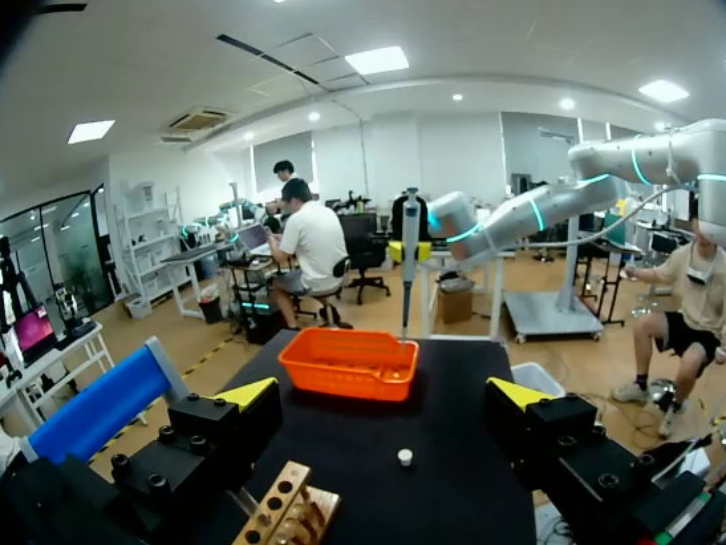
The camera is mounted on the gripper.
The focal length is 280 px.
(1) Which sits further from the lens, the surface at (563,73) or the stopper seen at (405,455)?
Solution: That's the surface at (563,73).
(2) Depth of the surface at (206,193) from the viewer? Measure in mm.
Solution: I'd say 4958 millimeters.
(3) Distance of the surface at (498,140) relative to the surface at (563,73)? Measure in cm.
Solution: My estimate is 220.6 centimeters.
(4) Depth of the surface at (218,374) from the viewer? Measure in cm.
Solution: The surface at (218,374) sits about 190.7 centimeters away.
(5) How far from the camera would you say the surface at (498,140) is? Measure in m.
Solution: The surface at (498,140) sits about 4.340 meters away.
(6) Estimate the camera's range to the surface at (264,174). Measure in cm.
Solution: 581.8 centimeters.
